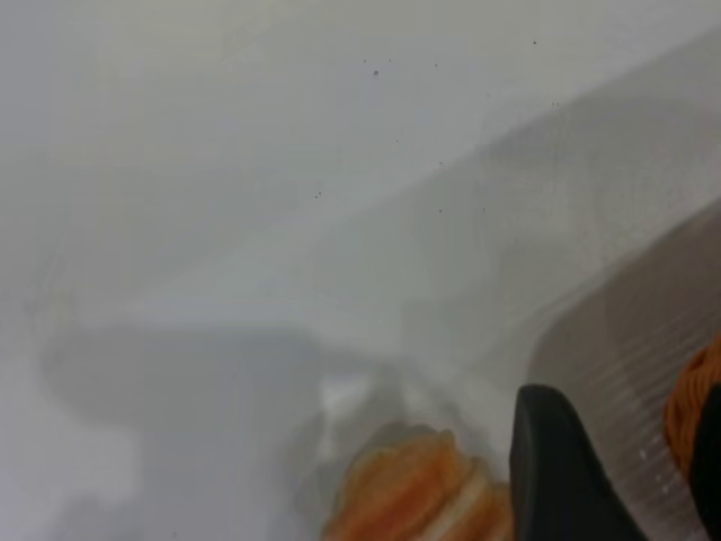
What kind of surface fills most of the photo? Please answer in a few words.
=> A pale, speckled, smooth surface
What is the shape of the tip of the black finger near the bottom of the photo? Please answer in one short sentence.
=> The tip of the black finger is rounded.
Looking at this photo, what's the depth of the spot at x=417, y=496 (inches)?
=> 8.6
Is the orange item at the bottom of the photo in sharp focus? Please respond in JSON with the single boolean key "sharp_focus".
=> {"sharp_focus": false}
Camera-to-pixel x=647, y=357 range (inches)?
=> 11.2
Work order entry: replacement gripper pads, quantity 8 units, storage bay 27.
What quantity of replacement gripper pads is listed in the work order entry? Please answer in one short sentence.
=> The work order entry lists 8 units of replacement gripper pads.
